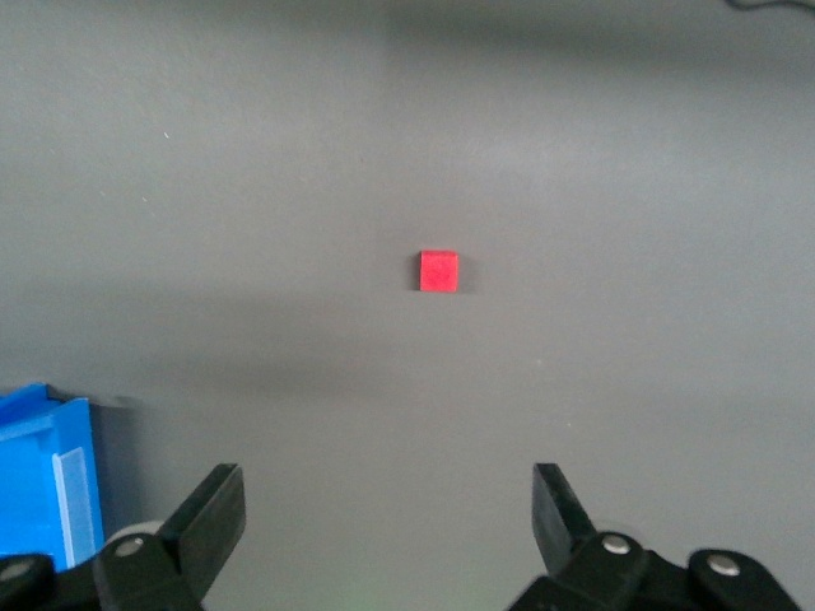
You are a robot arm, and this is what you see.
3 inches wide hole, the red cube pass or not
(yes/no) yes
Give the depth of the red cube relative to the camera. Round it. ~20 inches
